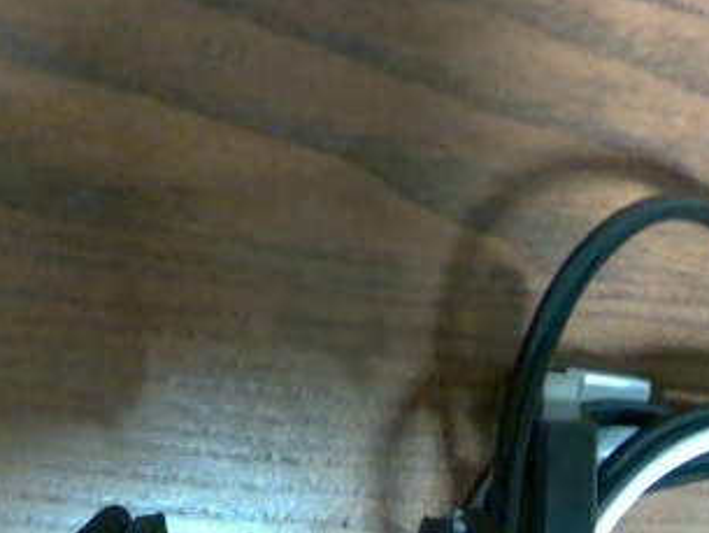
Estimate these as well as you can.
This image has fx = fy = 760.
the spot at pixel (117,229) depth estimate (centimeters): 11
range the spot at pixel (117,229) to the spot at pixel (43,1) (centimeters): 3
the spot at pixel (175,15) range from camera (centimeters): 11
